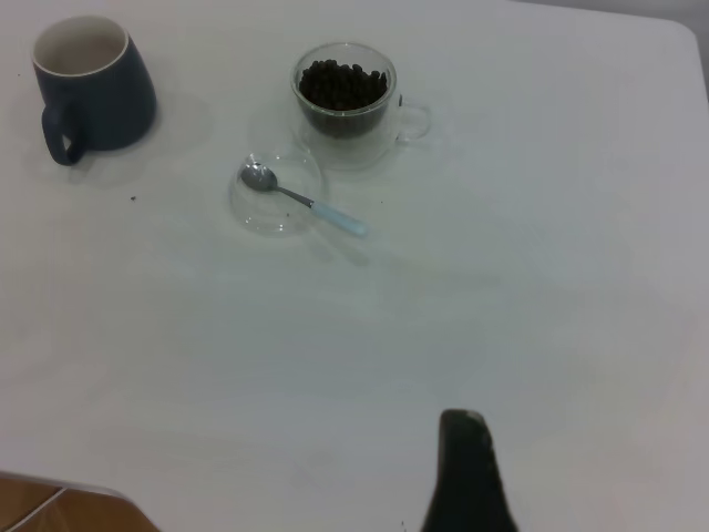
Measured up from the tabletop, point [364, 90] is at 6 cm.
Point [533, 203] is 0 cm above the tabletop.
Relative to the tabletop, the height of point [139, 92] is 4 cm.
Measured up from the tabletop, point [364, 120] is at 6 cm.
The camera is 46 cm above the tabletop.
